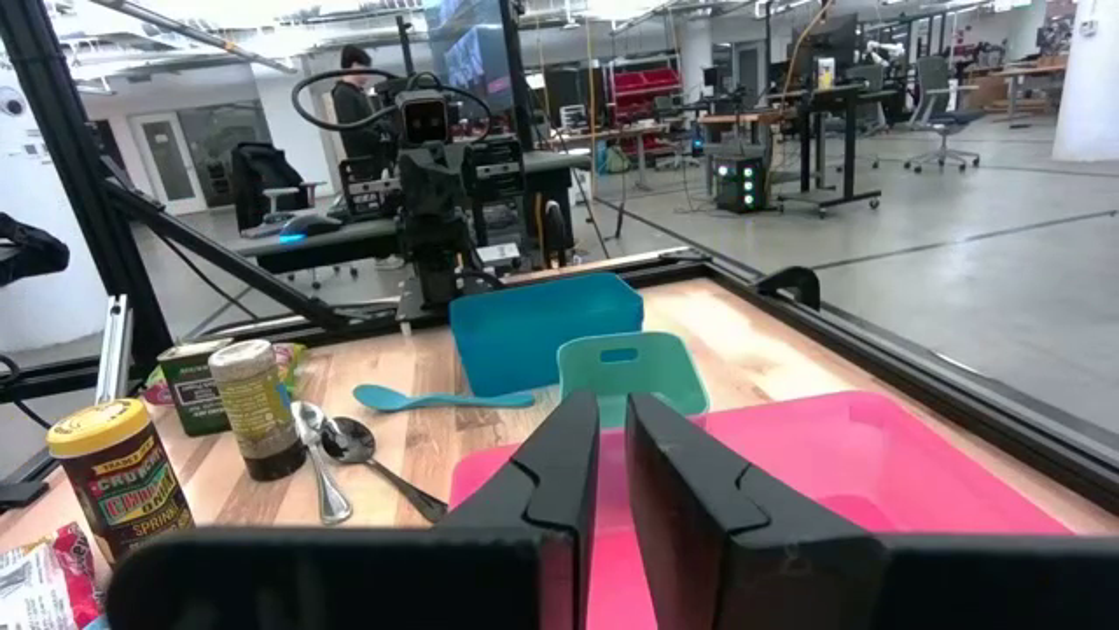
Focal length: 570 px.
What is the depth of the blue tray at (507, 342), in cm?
53.6
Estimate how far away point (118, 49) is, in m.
3.74
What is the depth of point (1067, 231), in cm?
345.7
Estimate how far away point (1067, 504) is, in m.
0.33
